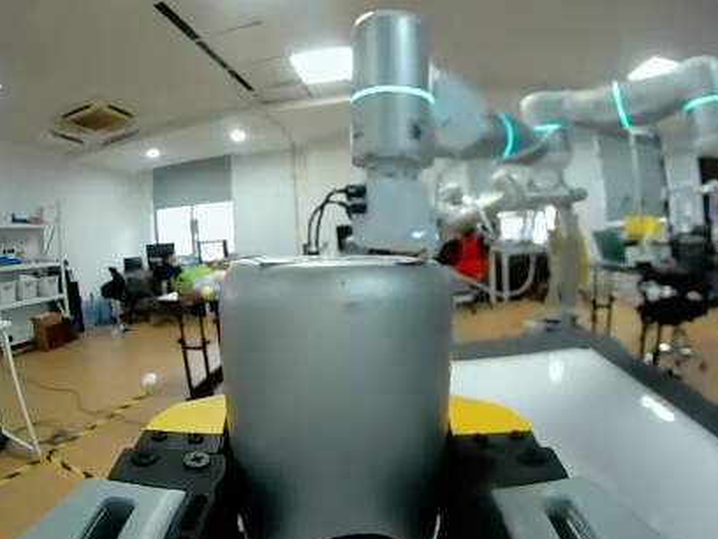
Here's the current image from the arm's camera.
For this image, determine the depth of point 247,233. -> 203.9 inches or so.
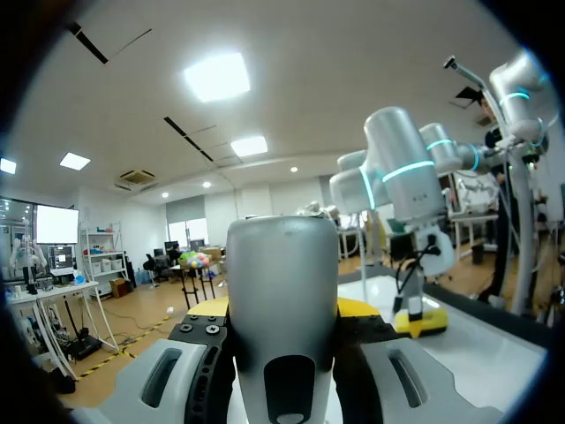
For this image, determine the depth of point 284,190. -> 200.4 inches or so.
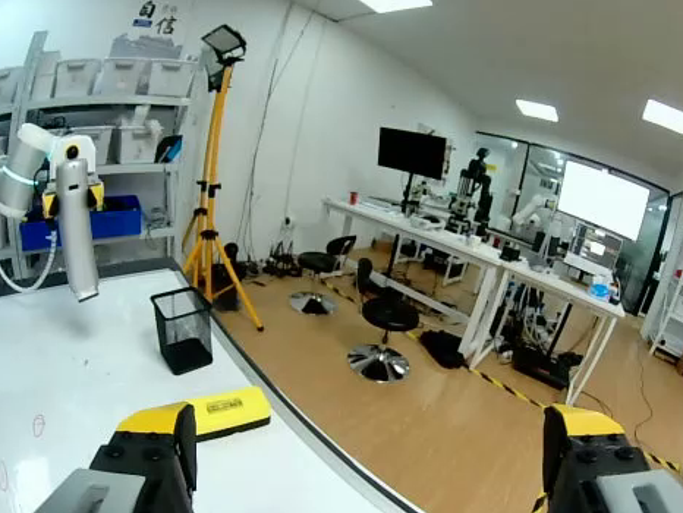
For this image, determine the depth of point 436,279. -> 131.7 inches or so.
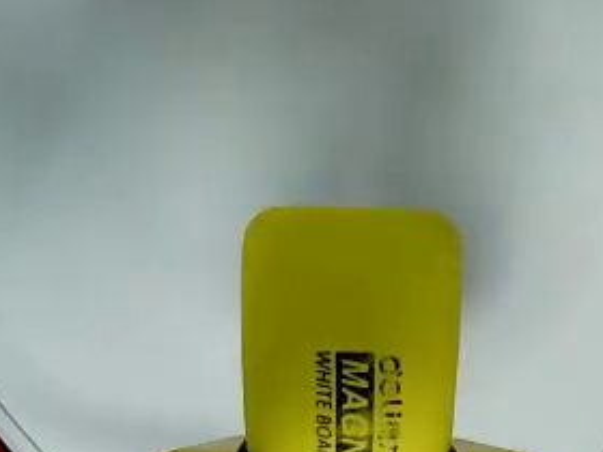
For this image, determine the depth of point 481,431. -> 7.0 inches or so.
